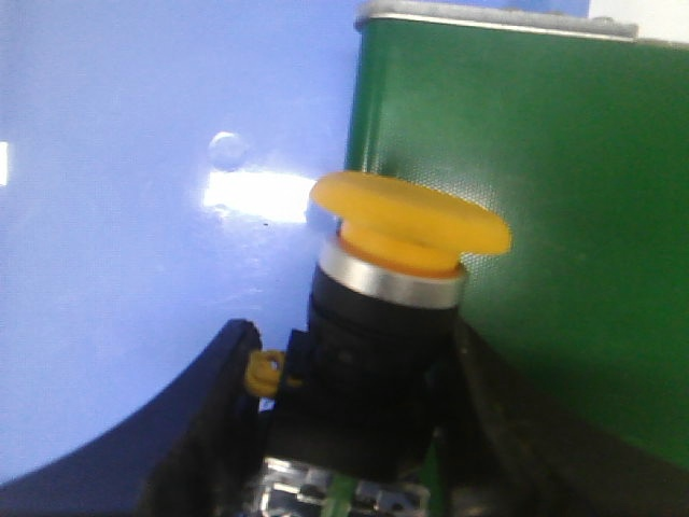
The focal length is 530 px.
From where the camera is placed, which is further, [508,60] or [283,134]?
[283,134]

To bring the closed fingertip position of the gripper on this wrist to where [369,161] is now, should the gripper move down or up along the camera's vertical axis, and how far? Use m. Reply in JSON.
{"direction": "up", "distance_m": 0.056}

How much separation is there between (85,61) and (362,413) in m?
0.204

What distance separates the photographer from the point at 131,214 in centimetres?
22.8

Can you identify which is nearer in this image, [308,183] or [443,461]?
[443,461]

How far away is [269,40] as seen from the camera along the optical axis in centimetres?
22.0

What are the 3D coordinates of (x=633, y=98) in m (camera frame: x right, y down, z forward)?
(0.081, -0.039, 0.152)

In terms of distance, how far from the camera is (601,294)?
0.509 feet

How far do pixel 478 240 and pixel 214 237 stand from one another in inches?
5.94

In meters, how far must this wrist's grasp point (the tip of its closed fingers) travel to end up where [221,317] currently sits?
0.124

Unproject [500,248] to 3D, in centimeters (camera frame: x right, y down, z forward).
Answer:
(3.0, 0.2, 10.3)

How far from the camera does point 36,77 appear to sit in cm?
22.6

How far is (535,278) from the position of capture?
0.512ft

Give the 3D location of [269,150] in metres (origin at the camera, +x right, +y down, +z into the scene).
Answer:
(-0.032, -0.036, 0.223)

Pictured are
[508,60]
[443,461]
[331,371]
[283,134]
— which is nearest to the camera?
[443,461]

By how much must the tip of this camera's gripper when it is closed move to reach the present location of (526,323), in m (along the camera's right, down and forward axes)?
(0.054, -0.008, 0.040)

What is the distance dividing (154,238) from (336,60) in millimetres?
107

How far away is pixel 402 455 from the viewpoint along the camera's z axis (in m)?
0.064

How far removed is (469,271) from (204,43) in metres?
0.147

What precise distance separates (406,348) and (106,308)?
0.178m

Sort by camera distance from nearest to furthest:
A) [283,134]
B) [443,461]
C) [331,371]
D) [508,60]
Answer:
[443,461]
[331,371]
[508,60]
[283,134]

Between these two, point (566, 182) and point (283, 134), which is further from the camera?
point (283, 134)

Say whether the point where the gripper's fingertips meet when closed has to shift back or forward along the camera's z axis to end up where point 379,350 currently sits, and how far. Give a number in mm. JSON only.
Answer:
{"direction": "back", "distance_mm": 23}

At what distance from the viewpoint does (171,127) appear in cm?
22.5

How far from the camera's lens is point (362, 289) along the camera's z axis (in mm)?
95

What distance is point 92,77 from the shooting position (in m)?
0.225

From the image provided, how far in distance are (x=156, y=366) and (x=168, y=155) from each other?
9.1 cm
